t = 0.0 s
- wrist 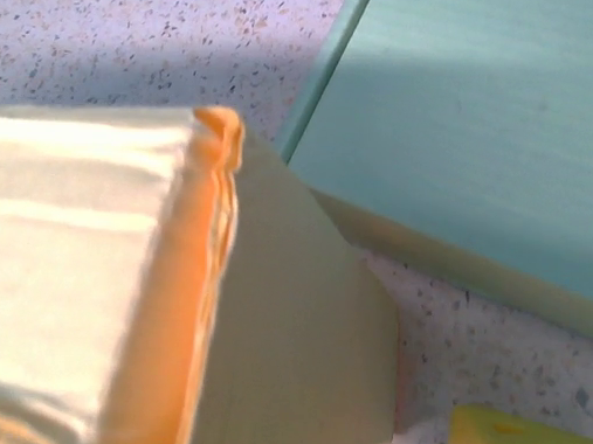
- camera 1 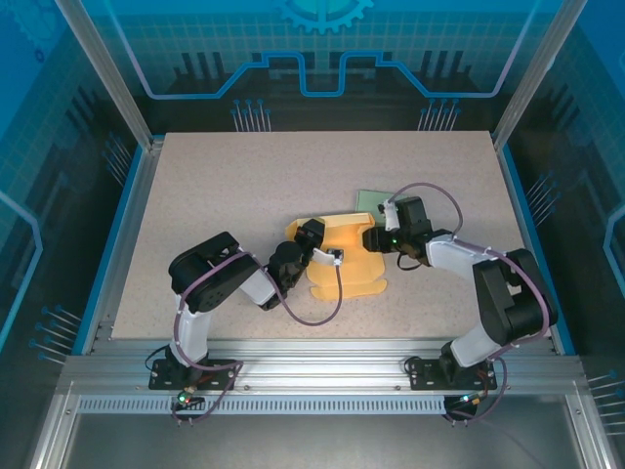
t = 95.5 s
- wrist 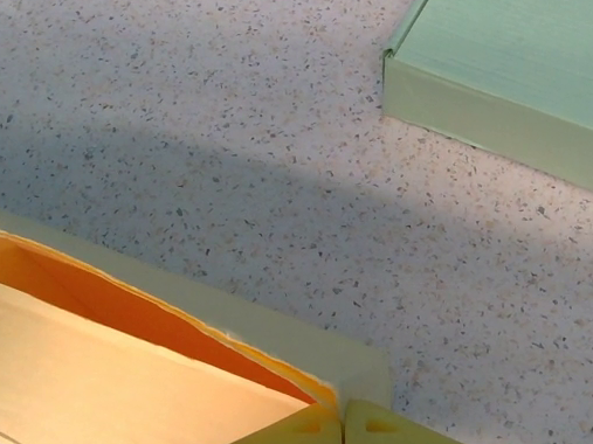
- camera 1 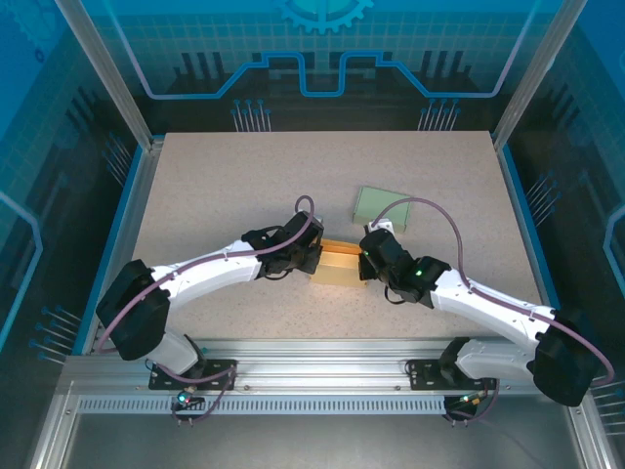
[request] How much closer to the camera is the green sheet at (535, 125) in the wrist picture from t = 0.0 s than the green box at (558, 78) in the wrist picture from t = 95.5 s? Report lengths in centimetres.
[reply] 10.9 cm
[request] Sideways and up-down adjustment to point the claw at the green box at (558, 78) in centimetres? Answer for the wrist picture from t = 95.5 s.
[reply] Right: 9.8 cm / up: 5.4 cm
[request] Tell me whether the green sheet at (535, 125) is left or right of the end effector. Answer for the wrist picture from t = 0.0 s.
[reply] Right
